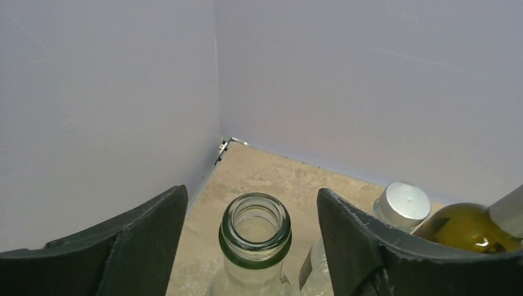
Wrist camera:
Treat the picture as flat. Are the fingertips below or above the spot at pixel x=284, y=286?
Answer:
The fingertips appear above the spot at pixel x=284, y=286 in the picture.
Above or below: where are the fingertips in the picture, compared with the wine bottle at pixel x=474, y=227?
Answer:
The fingertips appear above the wine bottle at pixel x=474, y=227 in the picture.
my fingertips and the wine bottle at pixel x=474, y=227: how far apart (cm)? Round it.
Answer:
The wine bottle at pixel x=474, y=227 is 20 centimetres away.
